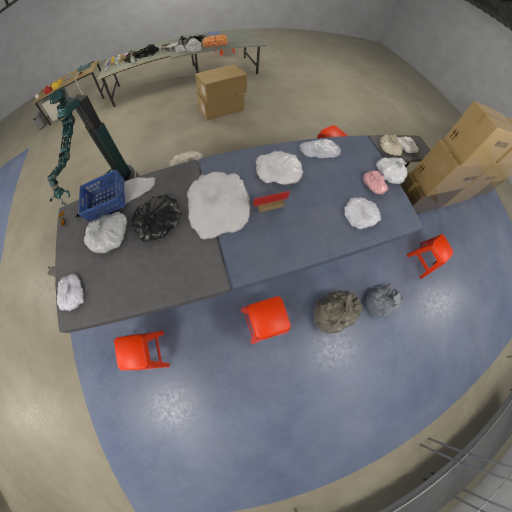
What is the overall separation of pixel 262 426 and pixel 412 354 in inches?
71.55

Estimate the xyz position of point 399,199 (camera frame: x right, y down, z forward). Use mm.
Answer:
(1388, -546, 1943)

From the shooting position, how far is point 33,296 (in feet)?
6.780

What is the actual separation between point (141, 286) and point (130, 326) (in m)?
0.856

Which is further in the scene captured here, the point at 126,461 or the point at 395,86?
the point at 395,86

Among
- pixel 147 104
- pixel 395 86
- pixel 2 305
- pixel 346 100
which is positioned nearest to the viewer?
pixel 2 305

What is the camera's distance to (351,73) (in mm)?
4012

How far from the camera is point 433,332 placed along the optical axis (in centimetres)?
220.0

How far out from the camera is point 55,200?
8.314 feet

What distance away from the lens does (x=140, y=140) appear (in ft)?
9.555

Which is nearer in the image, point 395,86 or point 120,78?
point 120,78

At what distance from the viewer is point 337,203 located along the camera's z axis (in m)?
1.868

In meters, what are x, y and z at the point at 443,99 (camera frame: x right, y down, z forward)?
(5.669, -4.732, 4.367)

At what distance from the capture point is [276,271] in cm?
164.7

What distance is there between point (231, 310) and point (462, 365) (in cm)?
315.3

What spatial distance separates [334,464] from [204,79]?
4880mm

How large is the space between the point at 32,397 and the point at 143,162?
3539 mm

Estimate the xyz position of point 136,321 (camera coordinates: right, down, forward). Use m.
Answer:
(-1.209, 0.663, 2.111)

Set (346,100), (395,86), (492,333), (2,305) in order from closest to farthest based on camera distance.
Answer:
(2,305) → (492,333) → (346,100) → (395,86)

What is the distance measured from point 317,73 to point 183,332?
5.306m

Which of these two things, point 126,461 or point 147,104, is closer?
point 126,461

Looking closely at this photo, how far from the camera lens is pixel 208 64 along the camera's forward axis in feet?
12.370

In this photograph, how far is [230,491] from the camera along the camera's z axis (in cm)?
154.8
